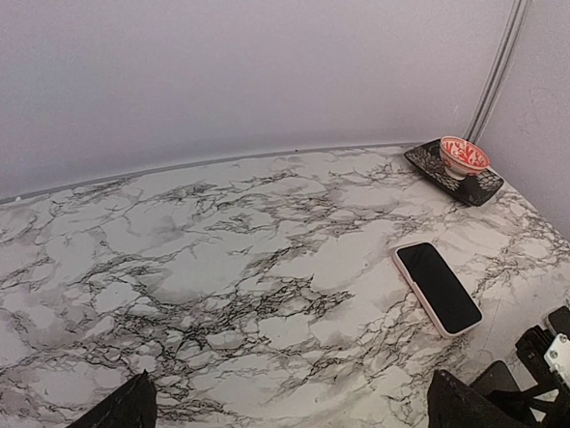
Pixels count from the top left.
Prompt: I want to know how far point (549,366) is from the camera. In inches, please. Tell me briefly.
Response: Its depth is about 7.2 inches.

Prompt: Tell me: point (554,273) or point (93,23), which is nearer the camera? Tell me briefly.
Response: Point (93,23) is closest.

Prompt: Which is closer to where the photo was taken from, point (8,145) or point (463,208)? Tell me briefly.
Response: Looks like point (8,145).

Prompt: camera to point (409,309) distance pls
In inches, please. Tell me briefly.
Response: I'd estimate 14.9 inches.

Prompt: Depth to point (239,304), please. In inches, please. Tell me briefly.
Response: I'd say 14.3 inches.

Prompt: How long would a straight line from point (554,273) to point (93,23) be? In inches, please. Tell me briefly.
Response: Roughly 34.3 inches in a straight line.

